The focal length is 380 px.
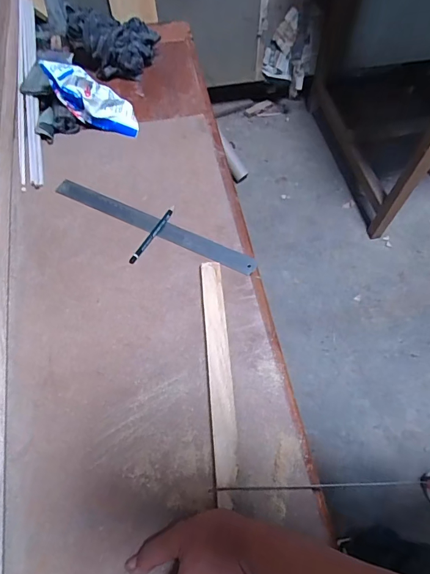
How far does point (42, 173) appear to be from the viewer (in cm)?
60.8

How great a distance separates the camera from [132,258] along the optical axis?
0.529 metres

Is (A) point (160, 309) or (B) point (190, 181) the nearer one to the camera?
(A) point (160, 309)

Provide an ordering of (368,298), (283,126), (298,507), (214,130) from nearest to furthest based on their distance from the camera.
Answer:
(298,507)
(214,130)
(368,298)
(283,126)

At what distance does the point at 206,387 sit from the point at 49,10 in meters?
1.072

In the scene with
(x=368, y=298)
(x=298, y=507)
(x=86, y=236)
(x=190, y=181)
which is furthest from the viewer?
(x=368, y=298)

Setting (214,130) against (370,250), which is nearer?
(214,130)

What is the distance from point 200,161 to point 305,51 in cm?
136.9

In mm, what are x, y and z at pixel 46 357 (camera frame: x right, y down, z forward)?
(-207, 87, 455)

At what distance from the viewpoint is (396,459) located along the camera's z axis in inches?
43.54

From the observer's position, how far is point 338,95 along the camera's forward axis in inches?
63.95

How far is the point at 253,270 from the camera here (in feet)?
1.732

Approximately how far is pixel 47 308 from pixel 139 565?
320mm

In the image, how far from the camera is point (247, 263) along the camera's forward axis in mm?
534

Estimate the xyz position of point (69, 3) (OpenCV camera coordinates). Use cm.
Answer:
(-42.2, -81.2, 118.8)

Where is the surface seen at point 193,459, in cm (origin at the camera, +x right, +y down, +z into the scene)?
(-2.4, 19.0, 39.9)

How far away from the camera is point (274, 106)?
1860mm

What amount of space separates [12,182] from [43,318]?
0.765 feet

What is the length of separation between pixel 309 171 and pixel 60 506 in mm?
1623

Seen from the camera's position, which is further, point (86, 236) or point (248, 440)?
point (86, 236)

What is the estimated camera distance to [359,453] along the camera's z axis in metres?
1.114

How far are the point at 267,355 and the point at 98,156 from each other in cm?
43.2

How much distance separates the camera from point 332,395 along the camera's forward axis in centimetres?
120.7
